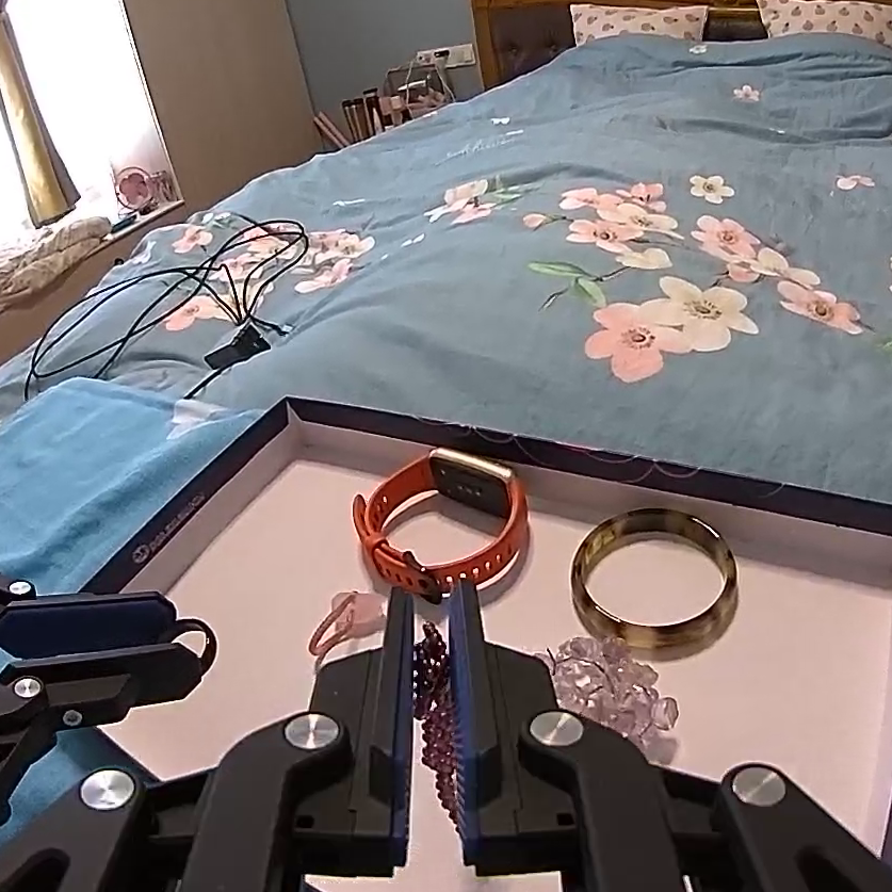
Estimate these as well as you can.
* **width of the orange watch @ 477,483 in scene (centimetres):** 6.5
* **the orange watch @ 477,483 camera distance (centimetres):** 26.6
